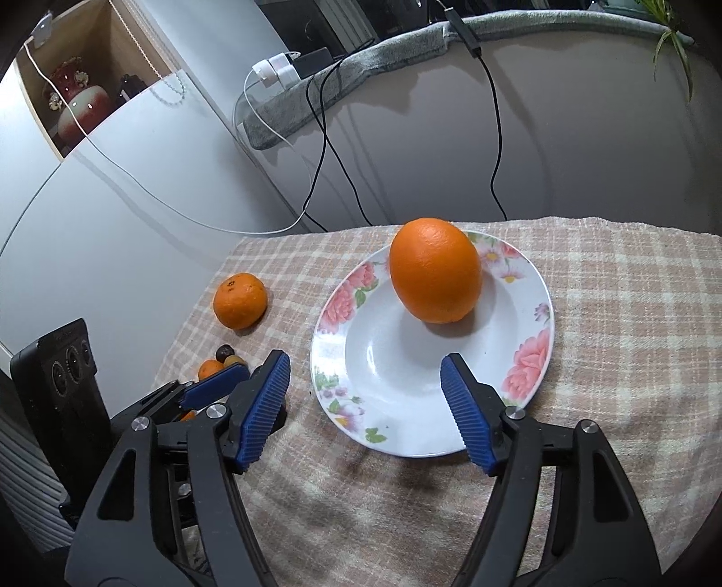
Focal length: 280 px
With col = int(2 * x / width), which index would the dark fruit at (224, 351) get, column 0 or column 1? Answer: column 0
If a robot cleared objects in order of distance from the camera, nearest first, would the dark fruit at (224, 351) be cleared before the smooth orange at (434, 266)? Answer: no
When rendering a z-buffer whose values increase with distance from the camera, which has the smaller value, the dark fruit at (224, 351) or the smooth orange at (434, 266)? Answer: the smooth orange
Scanning the picture left to right like English text, which would you reach first, the smooth orange at (434, 266) or the dark fruit at (224, 351)? Answer: the dark fruit
